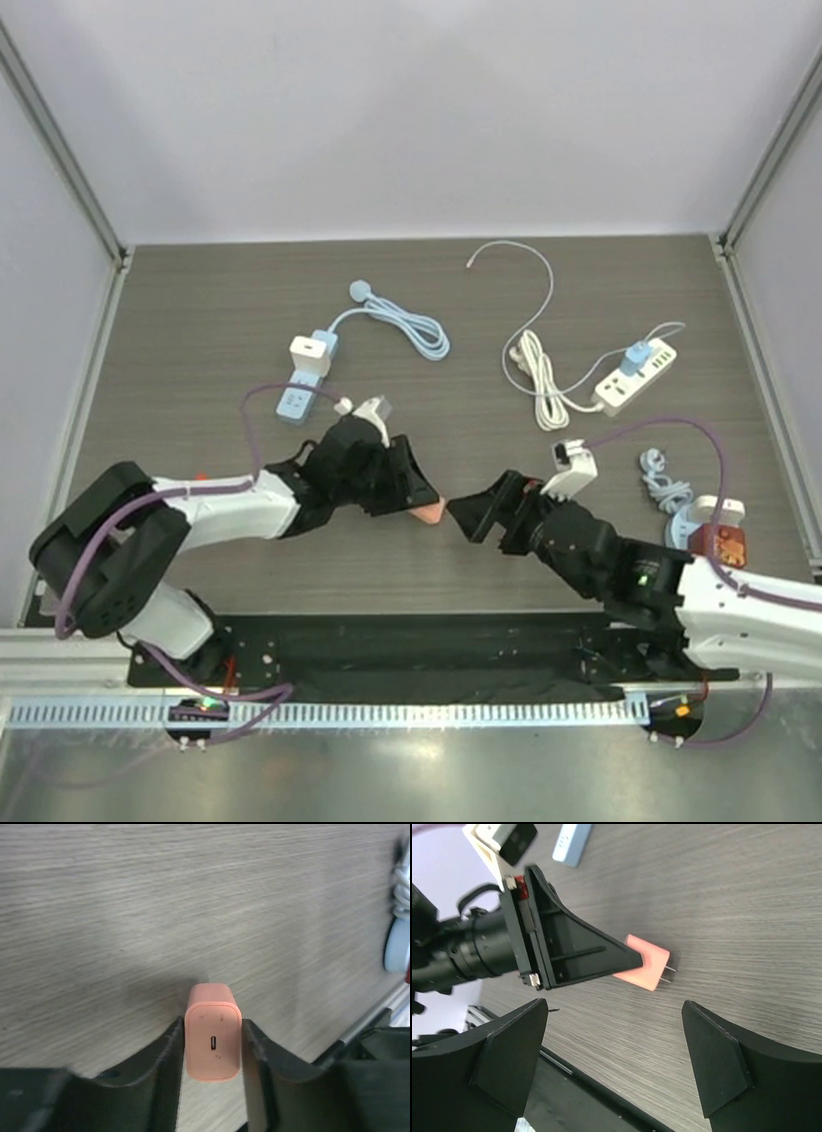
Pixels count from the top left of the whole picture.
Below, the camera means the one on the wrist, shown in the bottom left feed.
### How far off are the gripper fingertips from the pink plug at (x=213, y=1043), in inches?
about 0.7 inches

